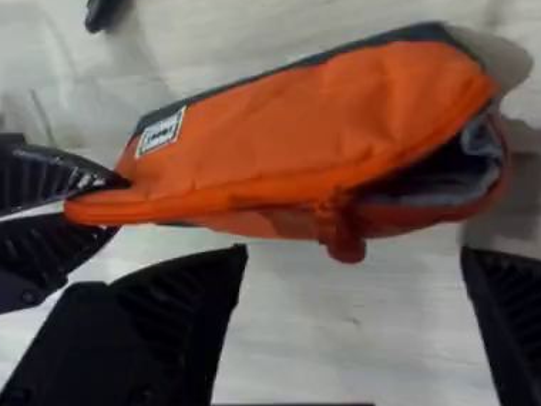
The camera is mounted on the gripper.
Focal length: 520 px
- Length of the orange bag? Report lengths in centimeters. Just the number.
= 15.2
- How far away does the orange bag sit from the point where this was shot? Report lengths in centimeters. Just the number.
= 19.3
